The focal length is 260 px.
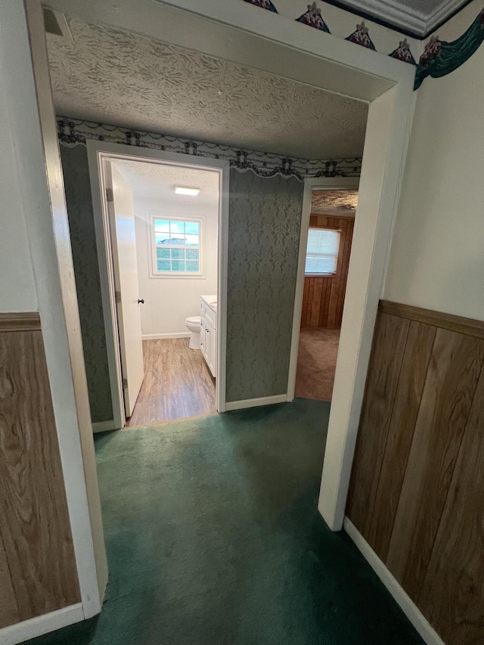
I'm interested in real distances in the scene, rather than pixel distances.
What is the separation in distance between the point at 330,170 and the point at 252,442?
2267mm

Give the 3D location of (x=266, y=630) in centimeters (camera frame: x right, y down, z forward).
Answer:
(9, 118, 100)

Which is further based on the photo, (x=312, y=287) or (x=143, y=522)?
(x=312, y=287)

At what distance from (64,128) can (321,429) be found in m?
2.81

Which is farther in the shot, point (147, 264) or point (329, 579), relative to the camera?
point (147, 264)

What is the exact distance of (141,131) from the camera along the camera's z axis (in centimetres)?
174

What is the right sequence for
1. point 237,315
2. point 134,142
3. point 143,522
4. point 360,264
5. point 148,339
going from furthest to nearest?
1. point 148,339
2. point 237,315
3. point 134,142
4. point 143,522
5. point 360,264

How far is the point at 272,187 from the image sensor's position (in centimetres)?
210

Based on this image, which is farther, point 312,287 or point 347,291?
point 312,287

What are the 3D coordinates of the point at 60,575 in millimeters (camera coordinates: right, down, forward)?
(-658, 917, 948)

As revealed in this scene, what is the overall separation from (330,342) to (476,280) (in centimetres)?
385

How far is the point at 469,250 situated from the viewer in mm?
799

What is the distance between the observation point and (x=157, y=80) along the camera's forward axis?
1204 millimetres

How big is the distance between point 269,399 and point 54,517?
1905mm

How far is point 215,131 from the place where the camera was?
5.59 feet

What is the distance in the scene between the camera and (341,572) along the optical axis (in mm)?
1200

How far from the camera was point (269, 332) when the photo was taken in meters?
2.39

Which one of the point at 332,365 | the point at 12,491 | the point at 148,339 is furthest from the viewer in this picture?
the point at 148,339

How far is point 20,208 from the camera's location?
2.23 ft

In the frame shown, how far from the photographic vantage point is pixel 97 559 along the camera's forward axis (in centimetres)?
101

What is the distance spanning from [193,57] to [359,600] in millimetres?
2339

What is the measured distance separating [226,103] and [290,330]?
5.66 feet

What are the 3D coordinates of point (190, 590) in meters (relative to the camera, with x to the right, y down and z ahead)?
(-0.22, 1.15, 1.12)
